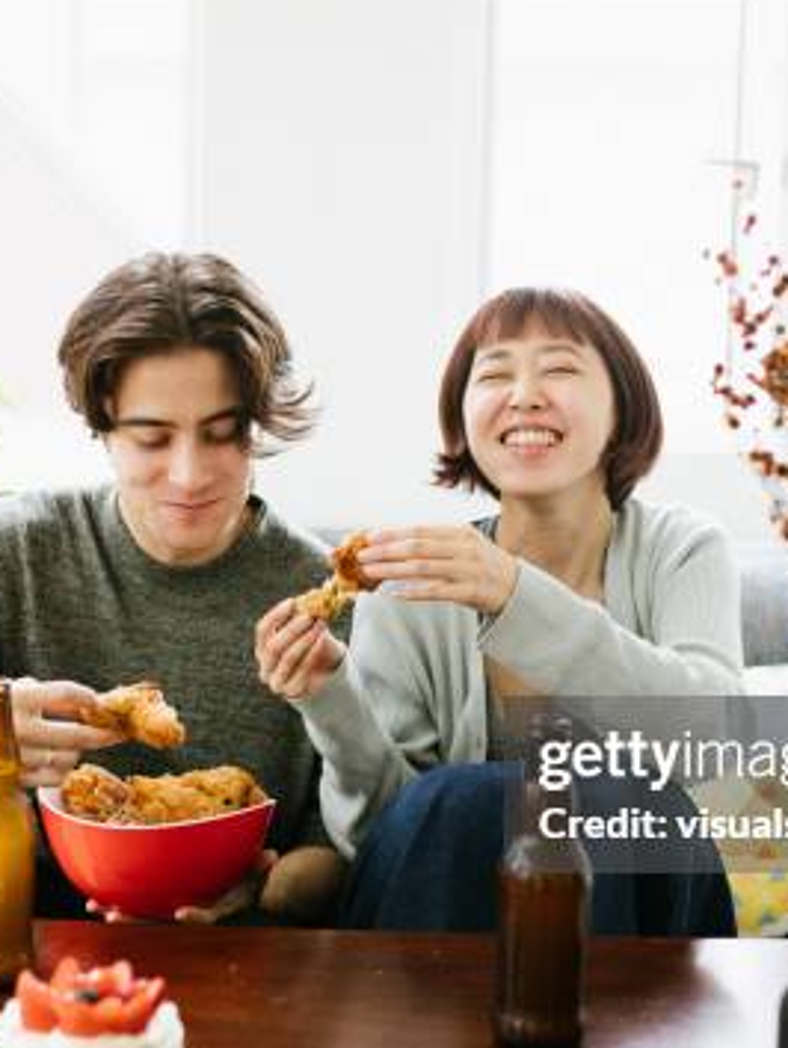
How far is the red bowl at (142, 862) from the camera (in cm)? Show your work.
Endpoints: (39, 819), (269, 831)
True size ≈ 22.8 cm
Size in pixels = √((269 - 39)² + (831 - 819)²) = 230 px
Focal length ≈ 1670 px
Depth = focal length × true size / size in pixels = 1670 × 22.8 / 230 = 165.5 cm
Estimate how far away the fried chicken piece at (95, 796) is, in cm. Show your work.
Endpoints: (59, 794), (131, 795)
True size ≈ 7.3 cm
Size in pixels = √((131 - 59)² + (795 - 794)²) = 72 px
Depth = focal length × true size / size in pixels = 1670 × 7.3 / 72 = 169.3 cm
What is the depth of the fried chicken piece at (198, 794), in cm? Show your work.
Endpoints: (129, 803), (261, 786)
True size ≈ 13.6 cm
Size in pixels = √((261 - 129)² + (803 - 786)²) = 133 px
Depth = focal length × true size / size in pixels = 1670 × 13.6 / 133 = 170.8 cm
